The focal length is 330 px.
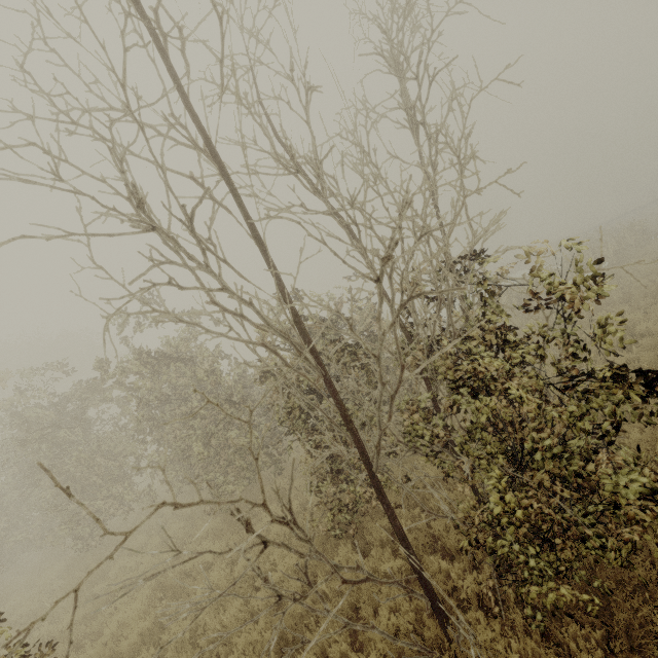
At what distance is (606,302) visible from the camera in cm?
1304

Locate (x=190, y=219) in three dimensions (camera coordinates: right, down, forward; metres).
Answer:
(-1.30, -1.03, 3.09)

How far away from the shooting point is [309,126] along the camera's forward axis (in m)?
4.43

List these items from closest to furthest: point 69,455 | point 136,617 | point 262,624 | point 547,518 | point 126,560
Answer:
1. point 547,518
2. point 262,624
3. point 136,617
4. point 126,560
5. point 69,455

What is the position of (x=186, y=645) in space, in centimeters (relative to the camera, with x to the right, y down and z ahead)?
(-254, 563, 586)

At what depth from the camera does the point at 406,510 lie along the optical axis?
21.1ft

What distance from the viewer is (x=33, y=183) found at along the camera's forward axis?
2465mm

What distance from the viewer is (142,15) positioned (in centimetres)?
324

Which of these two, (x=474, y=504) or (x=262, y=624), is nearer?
(x=474, y=504)

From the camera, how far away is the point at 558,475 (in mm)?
2867

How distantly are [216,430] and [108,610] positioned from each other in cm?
450

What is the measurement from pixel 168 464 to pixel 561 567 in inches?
450

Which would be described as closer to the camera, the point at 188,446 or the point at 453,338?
the point at 453,338

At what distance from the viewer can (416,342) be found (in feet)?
14.8

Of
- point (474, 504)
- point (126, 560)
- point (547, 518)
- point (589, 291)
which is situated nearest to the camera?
point (589, 291)

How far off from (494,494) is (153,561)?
993 cm

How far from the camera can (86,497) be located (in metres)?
12.3

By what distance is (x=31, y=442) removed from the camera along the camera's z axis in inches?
420

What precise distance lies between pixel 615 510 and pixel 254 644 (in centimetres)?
528

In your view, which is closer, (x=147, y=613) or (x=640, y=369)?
(x=640, y=369)

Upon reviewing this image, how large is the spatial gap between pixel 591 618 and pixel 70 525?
532 inches
